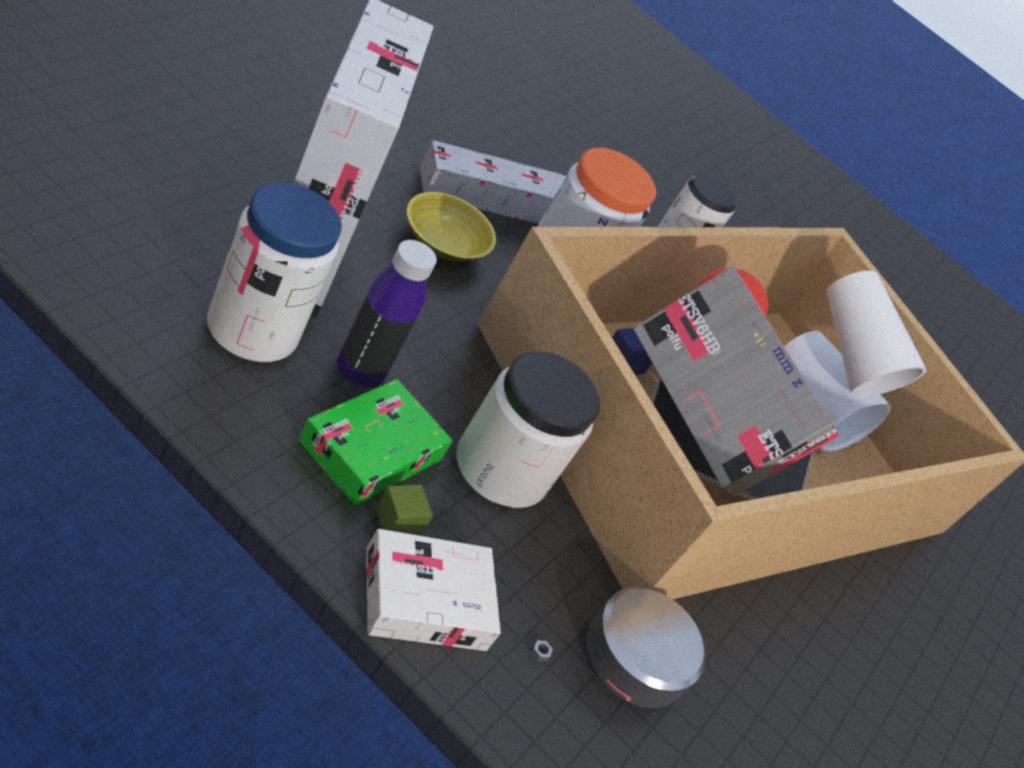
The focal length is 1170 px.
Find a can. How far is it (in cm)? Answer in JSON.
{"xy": [645, 647], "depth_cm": 84.2}
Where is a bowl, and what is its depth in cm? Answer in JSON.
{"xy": [450, 226], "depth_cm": 113.0}
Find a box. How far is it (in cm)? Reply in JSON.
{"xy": [362, 116], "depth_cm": 84.1}
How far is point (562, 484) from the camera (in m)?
0.97
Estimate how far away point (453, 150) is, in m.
1.16
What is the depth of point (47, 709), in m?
1.58
